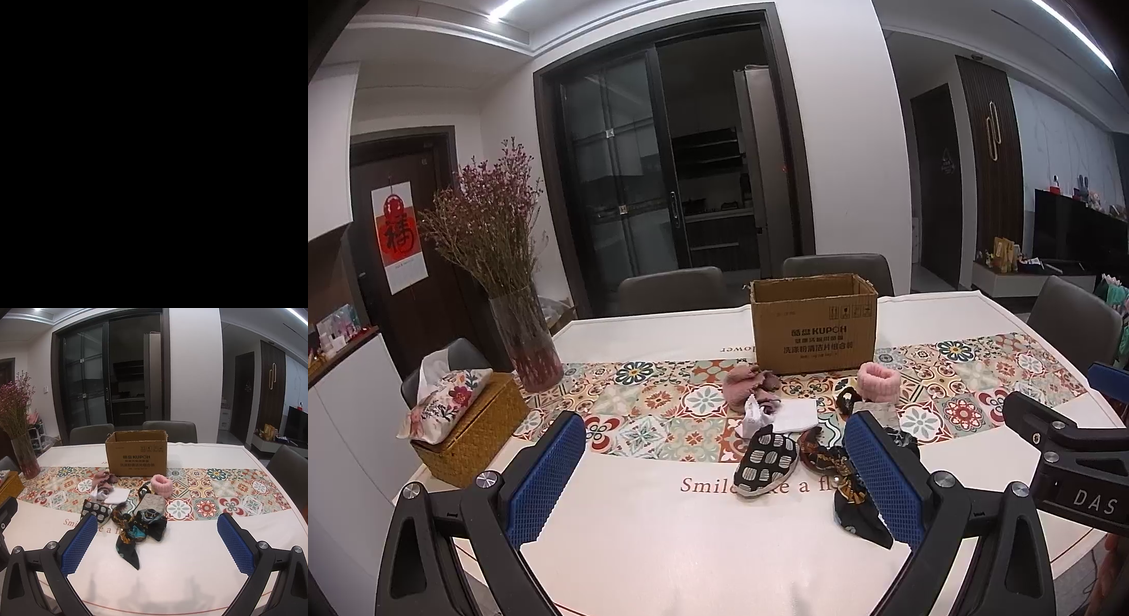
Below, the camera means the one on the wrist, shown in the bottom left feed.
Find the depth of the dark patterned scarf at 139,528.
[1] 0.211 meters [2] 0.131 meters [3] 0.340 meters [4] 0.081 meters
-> 3
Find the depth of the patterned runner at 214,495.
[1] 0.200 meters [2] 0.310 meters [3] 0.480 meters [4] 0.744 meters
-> 3
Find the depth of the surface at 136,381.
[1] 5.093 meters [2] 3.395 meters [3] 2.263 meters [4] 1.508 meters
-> 2
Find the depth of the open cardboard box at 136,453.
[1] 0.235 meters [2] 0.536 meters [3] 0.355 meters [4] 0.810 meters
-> 2
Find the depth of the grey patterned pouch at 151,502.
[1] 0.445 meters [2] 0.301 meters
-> 1
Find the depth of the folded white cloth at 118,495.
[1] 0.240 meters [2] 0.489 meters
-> 2
